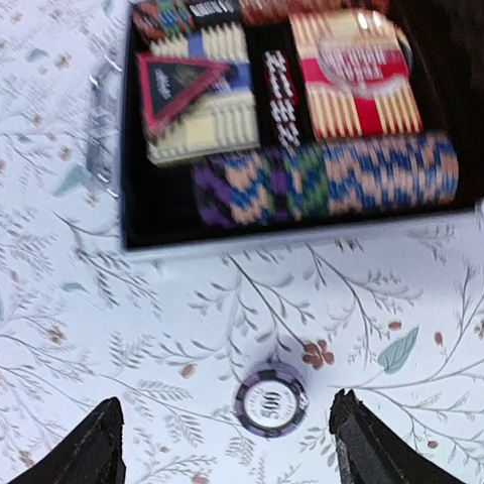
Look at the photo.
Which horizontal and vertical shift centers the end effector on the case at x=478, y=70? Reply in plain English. 13.8 cm to the right and 11.3 cm up, then it's aligned.
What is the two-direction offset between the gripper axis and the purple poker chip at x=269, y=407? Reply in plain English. To line the gripper up with the purple poker chip at x=269, y=407 in its own frame, it should move 2.3 cm to the right and 6.3 cm down.
